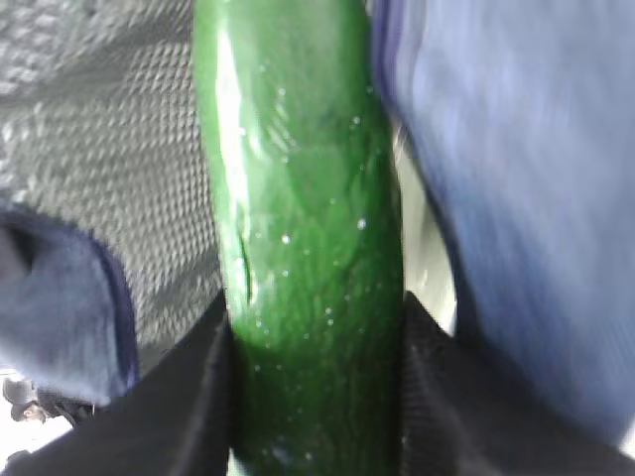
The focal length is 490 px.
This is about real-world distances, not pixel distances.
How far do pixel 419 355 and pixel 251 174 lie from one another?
0.044 m

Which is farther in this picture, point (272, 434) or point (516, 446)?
point (272, 434)

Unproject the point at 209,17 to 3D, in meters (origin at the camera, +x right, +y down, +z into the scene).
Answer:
(-0.018, -0.034, 0.082)

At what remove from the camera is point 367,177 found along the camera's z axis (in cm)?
8.3

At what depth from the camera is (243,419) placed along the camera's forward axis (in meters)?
0.093

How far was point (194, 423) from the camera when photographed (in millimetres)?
70

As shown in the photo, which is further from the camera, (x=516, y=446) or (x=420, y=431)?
(x=420, y=431)

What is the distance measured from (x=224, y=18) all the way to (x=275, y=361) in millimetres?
59

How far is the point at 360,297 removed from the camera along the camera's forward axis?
86 mm

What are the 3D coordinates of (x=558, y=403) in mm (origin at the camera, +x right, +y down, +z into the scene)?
(42, 32, 87)

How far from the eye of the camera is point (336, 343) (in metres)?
0.086

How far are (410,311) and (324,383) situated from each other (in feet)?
0.084

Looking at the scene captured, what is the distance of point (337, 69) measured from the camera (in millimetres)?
79

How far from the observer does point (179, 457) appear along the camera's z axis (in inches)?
2.44

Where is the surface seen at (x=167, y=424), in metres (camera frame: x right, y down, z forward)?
(-0.021, 0.028, 0.066)

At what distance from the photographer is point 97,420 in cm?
6.8

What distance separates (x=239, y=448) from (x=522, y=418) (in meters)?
0.055

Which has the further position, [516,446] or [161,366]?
[161,366]

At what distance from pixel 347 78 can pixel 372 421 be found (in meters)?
0.063

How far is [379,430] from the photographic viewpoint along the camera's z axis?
9.5 centimetres

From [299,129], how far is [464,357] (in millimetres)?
49
